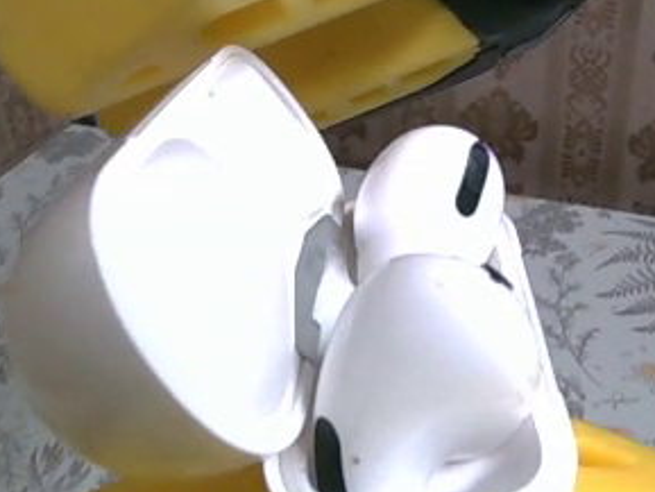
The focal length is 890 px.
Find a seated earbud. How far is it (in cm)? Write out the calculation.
Pixel: (431, 363)
Endpoints: (323, 365), (531, 411)
Size in the image = sqrt((531 - 323)^2 + (411 - 365)^2) = 213 px
Actual size: about 1.4 cm
Distance from the camera = focal length * actual size / size in the image = 890 * 1.4 / 213 = 5.8 cm
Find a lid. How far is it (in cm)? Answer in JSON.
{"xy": [171, 375], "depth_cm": 4.9}
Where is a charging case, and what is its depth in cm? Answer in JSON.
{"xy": [180, 286], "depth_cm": 5.4}
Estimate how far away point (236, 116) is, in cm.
7.4
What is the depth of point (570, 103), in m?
0.705
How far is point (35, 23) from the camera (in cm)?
9.8
